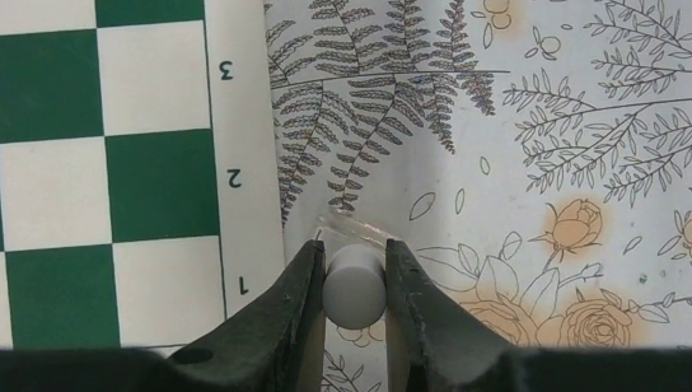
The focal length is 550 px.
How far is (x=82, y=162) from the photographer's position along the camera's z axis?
7.48 inches

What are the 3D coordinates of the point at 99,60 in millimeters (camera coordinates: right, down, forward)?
(-85, -47, 189)

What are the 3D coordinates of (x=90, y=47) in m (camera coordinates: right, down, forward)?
(-0.088, -0.051, 0.189)

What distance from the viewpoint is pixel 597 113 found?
0.193 m

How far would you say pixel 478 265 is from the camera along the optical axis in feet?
0.635

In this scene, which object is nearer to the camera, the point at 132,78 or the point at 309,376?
the point at 309,376

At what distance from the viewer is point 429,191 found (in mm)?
193

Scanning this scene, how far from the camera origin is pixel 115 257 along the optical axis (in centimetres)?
19.1

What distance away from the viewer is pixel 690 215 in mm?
194

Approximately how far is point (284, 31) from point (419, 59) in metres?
0.048

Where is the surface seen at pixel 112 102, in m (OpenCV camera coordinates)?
(-0.080, -0.032, 0.190)

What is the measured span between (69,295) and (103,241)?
22 mm

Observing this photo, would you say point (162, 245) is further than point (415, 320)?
Yes

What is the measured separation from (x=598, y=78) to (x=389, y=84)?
74mm

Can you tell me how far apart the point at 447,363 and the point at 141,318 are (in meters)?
0.150

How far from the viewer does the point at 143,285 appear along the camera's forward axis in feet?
0.629

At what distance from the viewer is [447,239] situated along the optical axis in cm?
19.3

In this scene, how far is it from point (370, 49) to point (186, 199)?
0.082m

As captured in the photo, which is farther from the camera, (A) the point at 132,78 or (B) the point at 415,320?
(A) the point at 132,78

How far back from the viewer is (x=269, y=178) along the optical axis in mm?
191

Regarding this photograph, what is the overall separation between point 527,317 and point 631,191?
58mm
